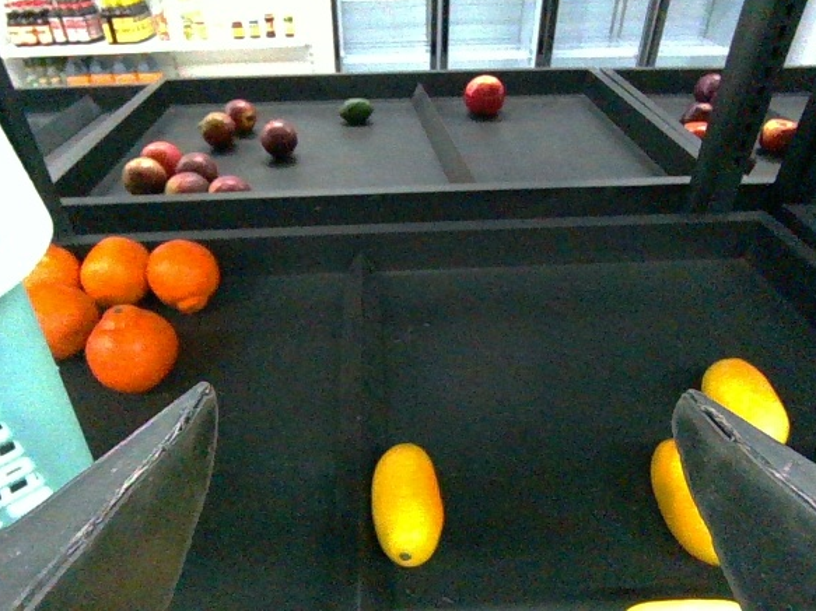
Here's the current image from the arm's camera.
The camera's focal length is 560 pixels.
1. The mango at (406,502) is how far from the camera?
469 millimetres.
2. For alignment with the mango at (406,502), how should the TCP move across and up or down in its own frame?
Left 2 millimetres, down 327 millimetres.
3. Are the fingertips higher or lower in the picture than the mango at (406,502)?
Higher.
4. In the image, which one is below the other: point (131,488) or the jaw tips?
Point (131,488).
